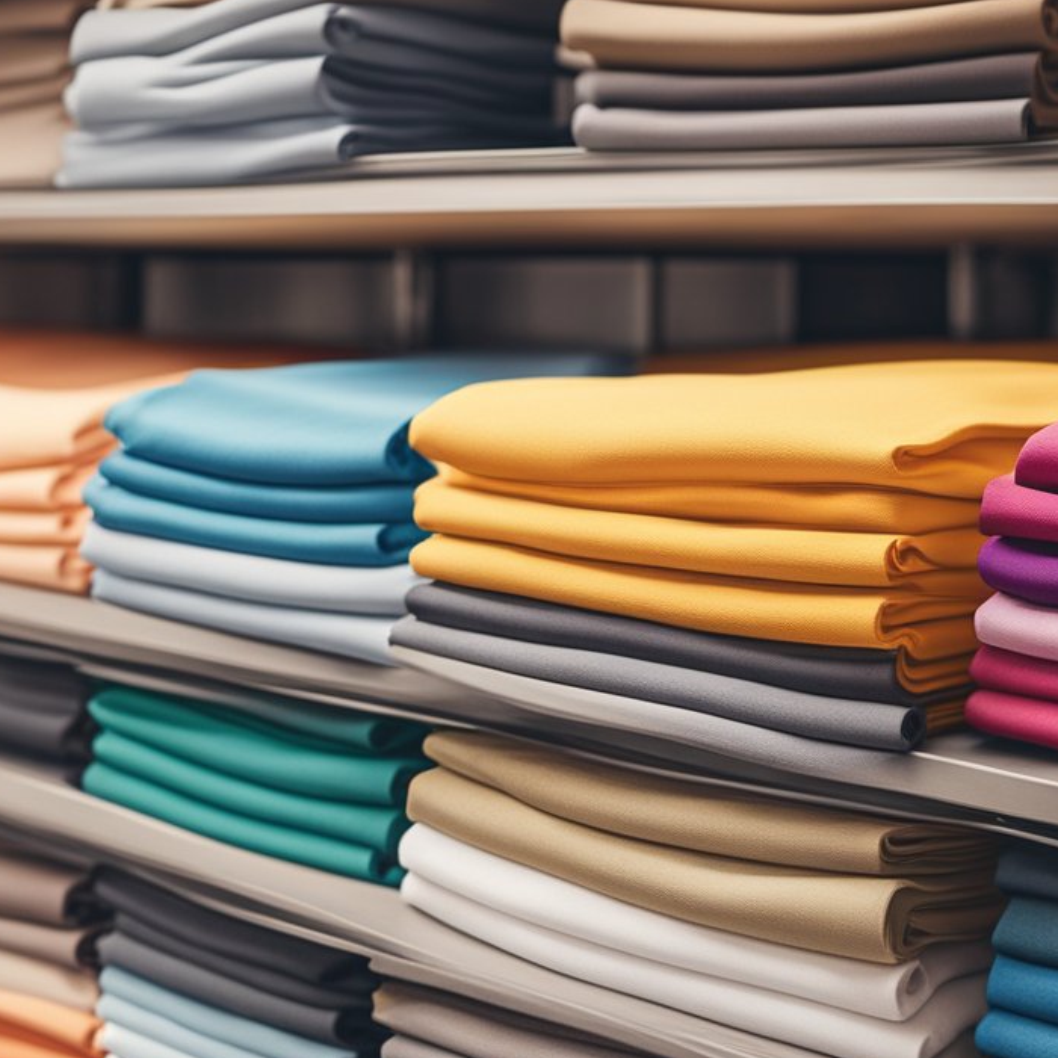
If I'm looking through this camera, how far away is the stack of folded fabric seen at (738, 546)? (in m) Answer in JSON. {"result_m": 1.2}
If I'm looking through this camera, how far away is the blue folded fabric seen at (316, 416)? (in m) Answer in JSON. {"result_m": 1.4}
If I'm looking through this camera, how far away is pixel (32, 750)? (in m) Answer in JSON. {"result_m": 1.7}
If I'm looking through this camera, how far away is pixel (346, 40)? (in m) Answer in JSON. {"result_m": 1.4}
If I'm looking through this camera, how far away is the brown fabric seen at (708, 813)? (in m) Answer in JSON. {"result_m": 1.3}
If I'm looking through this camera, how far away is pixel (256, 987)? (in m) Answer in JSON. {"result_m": 1.5}
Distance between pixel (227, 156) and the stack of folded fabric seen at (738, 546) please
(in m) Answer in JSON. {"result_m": 0.5}
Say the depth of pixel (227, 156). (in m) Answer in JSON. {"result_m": 1.5}
